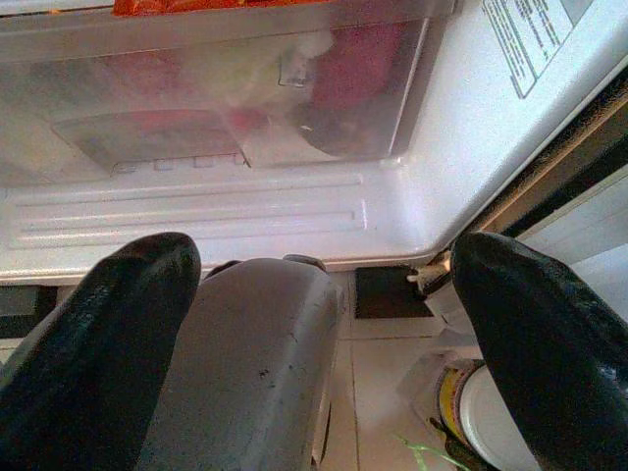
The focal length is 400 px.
Operator: How much farther from the viewer is pixel (538, 132) than pixel (499, 298)? Tell me briefly.
Robot: Around 11.9 cm, I think.
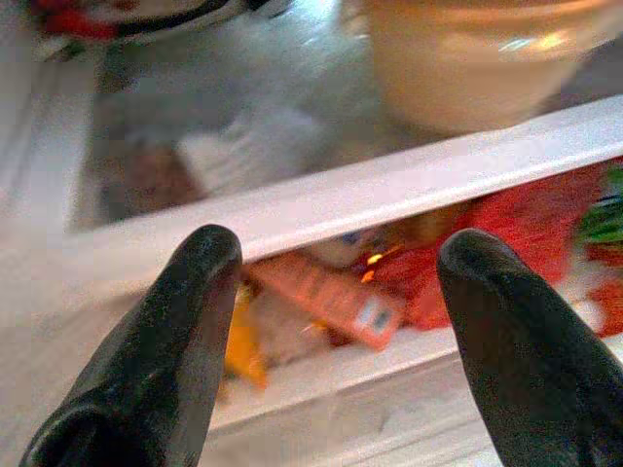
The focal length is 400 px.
Operator: How much farther from the viewer is pixel (254, 313) than pixel (588, 342)? Tell me briefly.
Robot: Around 30.4 cm, I think.
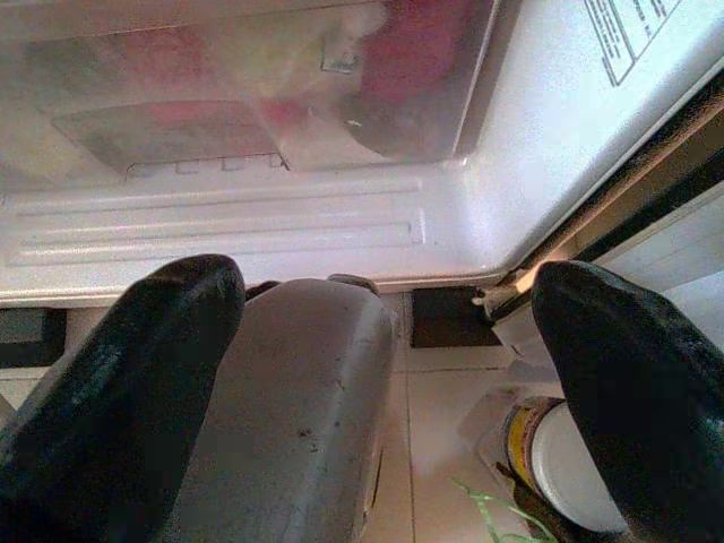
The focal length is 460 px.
Operator: How much farther from the viewer is pixel (378, 236) than pixel (613, 356)? Tell me briefly.
Robot: Around 34.7 cm, I think.
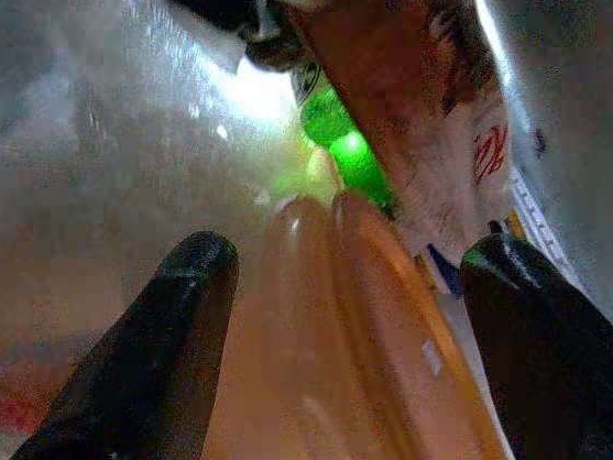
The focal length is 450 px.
Operator: How much farther from the viewer is pixel (474, 76) than pixel (536, 369)? Tell me briefly.
Robot: Around 18.2 cm, I think.
